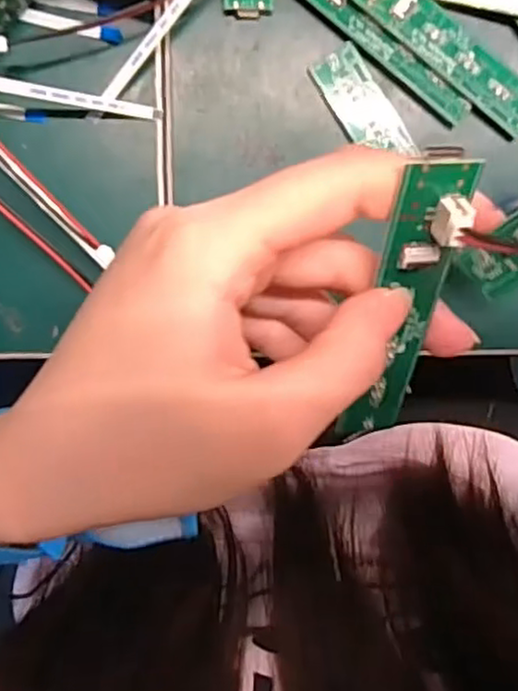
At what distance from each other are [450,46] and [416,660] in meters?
0.223

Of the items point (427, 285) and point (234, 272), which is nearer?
point (234, 272)

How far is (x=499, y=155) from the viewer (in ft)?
0.838

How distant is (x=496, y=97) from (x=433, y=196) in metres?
0.119

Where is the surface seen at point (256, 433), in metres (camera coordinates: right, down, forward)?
(-0.001, 0.018, 0.135)

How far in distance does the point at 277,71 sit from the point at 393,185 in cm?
11.7

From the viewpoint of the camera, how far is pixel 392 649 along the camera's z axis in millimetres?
260

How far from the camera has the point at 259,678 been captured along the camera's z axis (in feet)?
0.828

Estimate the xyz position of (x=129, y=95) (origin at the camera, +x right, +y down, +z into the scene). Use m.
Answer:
(-0.048, -0.091, 0.238)

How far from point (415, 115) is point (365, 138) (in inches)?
0.81

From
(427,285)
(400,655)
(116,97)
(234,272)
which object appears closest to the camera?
(234,272)

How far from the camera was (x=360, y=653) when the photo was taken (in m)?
0.260

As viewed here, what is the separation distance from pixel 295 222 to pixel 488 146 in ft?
0.480

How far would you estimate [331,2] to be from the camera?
23.4cm

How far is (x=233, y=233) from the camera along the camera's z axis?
134mm

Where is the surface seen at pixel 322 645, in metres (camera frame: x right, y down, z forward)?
(0.023, 0.116, 0.262)

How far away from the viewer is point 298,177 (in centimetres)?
14.0

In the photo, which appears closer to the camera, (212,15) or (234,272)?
(234,272)

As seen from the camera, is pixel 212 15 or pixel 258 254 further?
pixel 212 15

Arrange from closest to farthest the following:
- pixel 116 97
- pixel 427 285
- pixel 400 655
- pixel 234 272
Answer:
pixel 234 272, pixel 427 285, pixel 116 97, pixel 400 655

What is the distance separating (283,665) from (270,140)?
198 millimetres

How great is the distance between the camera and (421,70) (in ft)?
0.790

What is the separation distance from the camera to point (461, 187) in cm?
14.9
